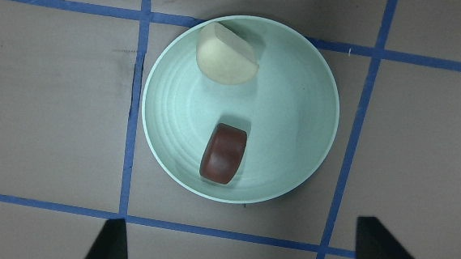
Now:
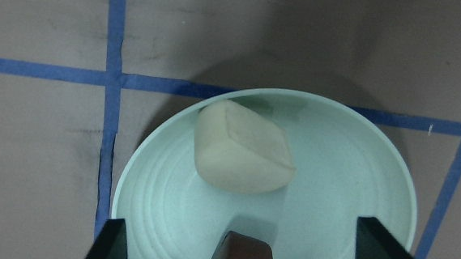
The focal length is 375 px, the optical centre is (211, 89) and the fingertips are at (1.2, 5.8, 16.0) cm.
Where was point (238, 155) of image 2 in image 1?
[222, 49]
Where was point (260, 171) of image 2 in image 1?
[236, 62]
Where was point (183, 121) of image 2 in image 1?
[189, 41]
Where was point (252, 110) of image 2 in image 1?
[232, 32]
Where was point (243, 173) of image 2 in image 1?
[226, 63]
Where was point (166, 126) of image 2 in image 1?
[178, 40]
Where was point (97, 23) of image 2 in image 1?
out of view
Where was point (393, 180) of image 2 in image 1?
[324, 82]
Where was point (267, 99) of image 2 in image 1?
[242, 26]
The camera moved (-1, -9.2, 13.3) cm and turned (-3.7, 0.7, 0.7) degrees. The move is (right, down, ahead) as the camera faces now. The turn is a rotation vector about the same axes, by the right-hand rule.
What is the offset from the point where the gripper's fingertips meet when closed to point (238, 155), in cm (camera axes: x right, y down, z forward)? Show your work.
Match in image 1: (222, 49)
Lens distortion: small
With the camera's turn undone = (222, 49) rotated by (3.7, -0.7, -0.7) degrees = (217, 24)
Parallax in y = 24 - 155 = -131 px
Pixels from centre = 24 - 89 = -65 px
Depth = (focal length * move down - pixels from centre * move ahead) / parallax = (375 * (-9.2) - (-65) * 13.3) / (-131) = (-3450 - (-864.5)) / (-131) = -2585.5 / (-131) = 19.7 cm
Right of the camera = (x - centre x) * depth / focal length = (238 - 211) * 19.7 / 375 = 1.4 cm
Down from the camera = (y - centre y) * depth / focal length = (155 - 89) * 19.7 / 375 = 3.5 cm
From the fingertips = (right, down, depth) - fingertips = (1.4, 3.5, 19.7) - (1.2, 5.8, 16.0) = (0.2, -2.3, 3.7) cm
Would the fingertips close on that exact spot? no
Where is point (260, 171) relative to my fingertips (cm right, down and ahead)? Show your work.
Match in image 1: (236, 62)
Lens distortion: small
With the camera's turn undone = (236, 62) rotated by (3.7, -0.7, -0.7) degrees = (231, 37)
Parallax in y = 37 - 171 = -134 px
Pixels from centre = 37 - 89 = -52 px
Depth = (focal length * move down - pixels from centre * move ahead) / parallax = (375 * (-9.2) - (-52) * 13.3) / (-134) = (-3450 - (-691.6)) / (-134) = -2758.4 / (-134) = 20.6 cm
Right of the camera = (x - centre x) * depth / focal length = (260 - 211) * 20.6 / 375 = 2.7 cm
Down from the camera = (y - centre y) * depth / focal length = (171 - 89) * 20.6 / 375 = 4.5 cm
From the fingertips = (right, down, depth) - fingertips = (2.7, 4.5, 20.6) - (1.2, 5.8, 16.0) = (1.5, -1.3, 4.6) cm
Would the fingertips close on that exact spot? no
